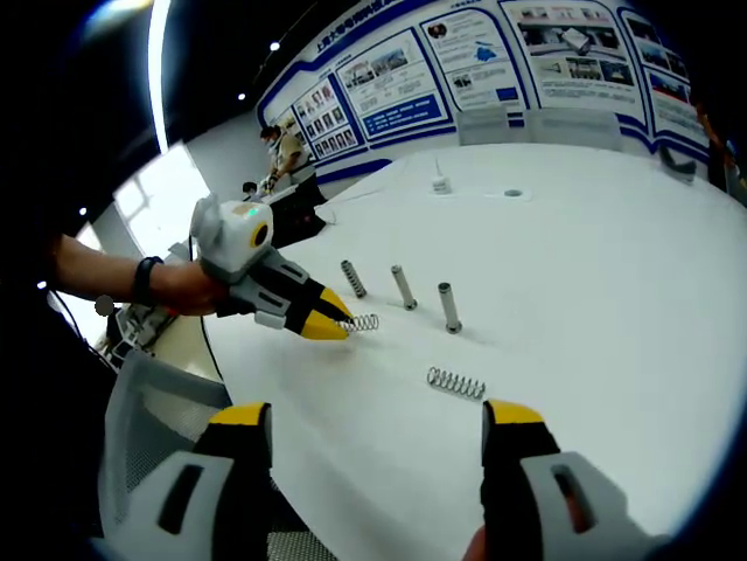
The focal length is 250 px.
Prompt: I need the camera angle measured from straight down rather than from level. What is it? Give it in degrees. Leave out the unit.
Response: 57

